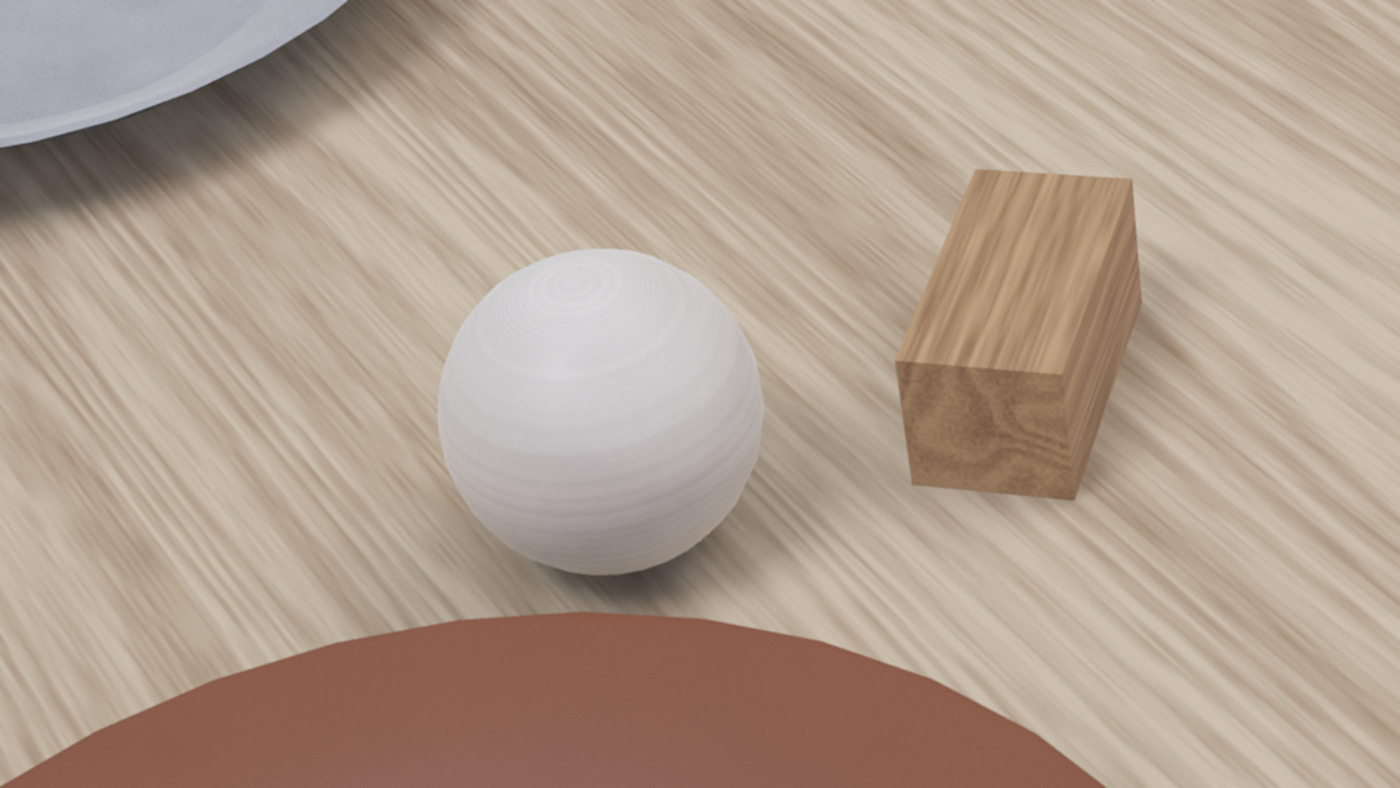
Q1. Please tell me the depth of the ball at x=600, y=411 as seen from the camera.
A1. 0.532 m

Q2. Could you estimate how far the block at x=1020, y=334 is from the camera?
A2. 0.559 m

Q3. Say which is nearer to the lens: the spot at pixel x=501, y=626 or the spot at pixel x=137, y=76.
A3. the spot at pixel x=501, y=626

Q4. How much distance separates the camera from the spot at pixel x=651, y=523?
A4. 0.540 m

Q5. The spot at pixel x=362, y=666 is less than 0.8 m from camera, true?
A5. yes

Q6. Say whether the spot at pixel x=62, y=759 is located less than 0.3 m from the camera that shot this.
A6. no

